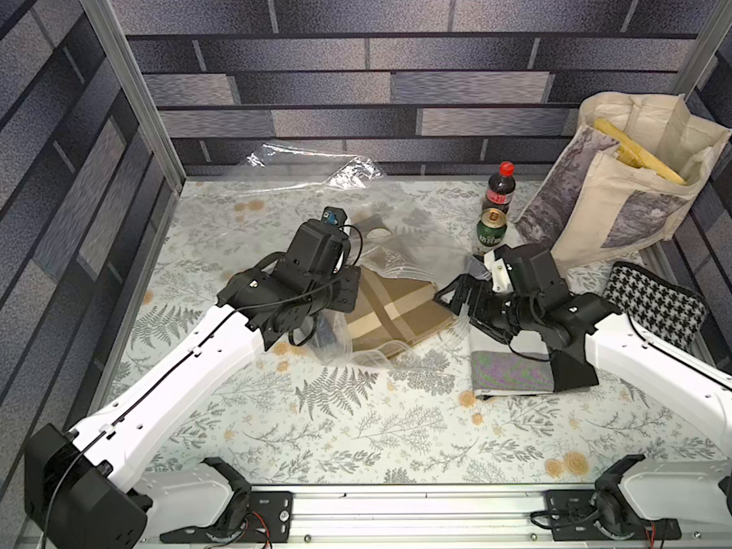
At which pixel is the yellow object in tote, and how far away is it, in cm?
(626, 150), 93.3 cm
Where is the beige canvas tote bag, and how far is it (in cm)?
(637, 161), 92.1 cm
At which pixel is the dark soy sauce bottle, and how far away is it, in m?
(500, 192), 1.081 m
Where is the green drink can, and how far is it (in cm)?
(492, 225), 100.5 cm
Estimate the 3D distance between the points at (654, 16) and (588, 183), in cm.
37.1
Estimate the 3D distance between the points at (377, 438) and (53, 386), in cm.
55.9
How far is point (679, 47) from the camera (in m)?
1.002
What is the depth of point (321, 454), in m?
0.820
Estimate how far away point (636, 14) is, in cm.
94.5
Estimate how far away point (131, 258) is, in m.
1.071
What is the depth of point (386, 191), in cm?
121.2
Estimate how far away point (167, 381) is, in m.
0.451
